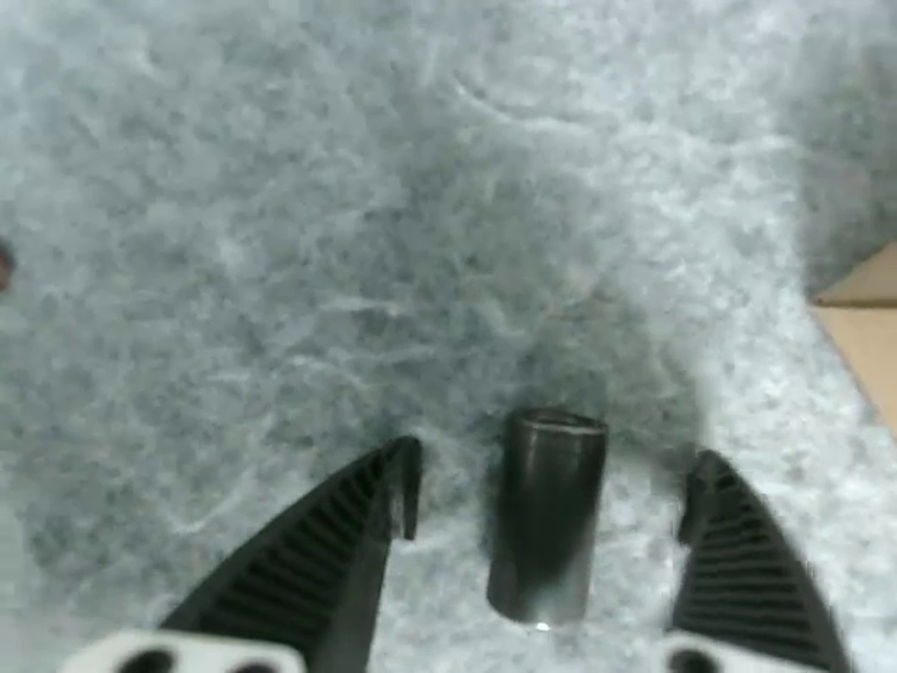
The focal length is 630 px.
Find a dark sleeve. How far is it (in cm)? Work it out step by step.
Pixel: (545, 511)
Endpoints: (531, 623), (560, 409)
Size in pixels = √((560 − 531)² + (623 − 409)²) = 216 px
Actual size ≈ 3.4 cm
Distance = focal length × actual size / size in pixels = 630 × 3.4 / 216 = 9.9 cm
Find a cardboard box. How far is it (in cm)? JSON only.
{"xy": [862, 330], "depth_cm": 10.3}
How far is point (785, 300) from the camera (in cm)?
10.9
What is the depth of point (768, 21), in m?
0.104
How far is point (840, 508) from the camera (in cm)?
11.3
